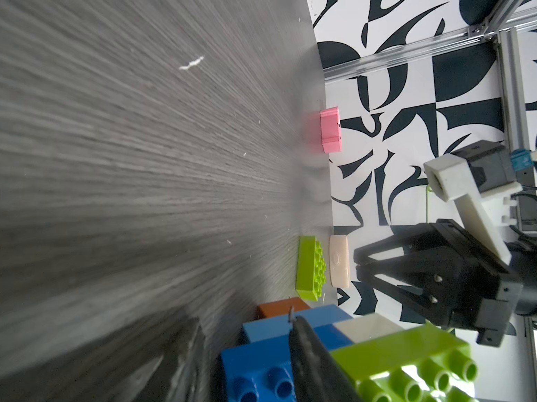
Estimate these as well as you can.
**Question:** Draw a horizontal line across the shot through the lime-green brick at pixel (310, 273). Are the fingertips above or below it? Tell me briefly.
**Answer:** The fingertips appear below the lime-green brick at pixel (310, 273) in the shot.

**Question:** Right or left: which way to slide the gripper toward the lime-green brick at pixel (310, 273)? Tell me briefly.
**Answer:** Hmm, right.

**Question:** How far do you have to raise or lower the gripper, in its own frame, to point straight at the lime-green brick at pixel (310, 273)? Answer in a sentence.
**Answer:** It's 4 in down.

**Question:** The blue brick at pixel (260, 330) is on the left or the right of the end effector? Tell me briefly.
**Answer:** right

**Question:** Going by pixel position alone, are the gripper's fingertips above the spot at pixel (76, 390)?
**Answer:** Yes.

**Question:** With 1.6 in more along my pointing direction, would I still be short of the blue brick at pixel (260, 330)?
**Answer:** no

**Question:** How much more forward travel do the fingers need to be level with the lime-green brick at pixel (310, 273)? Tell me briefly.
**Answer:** About 5 in, forward only.

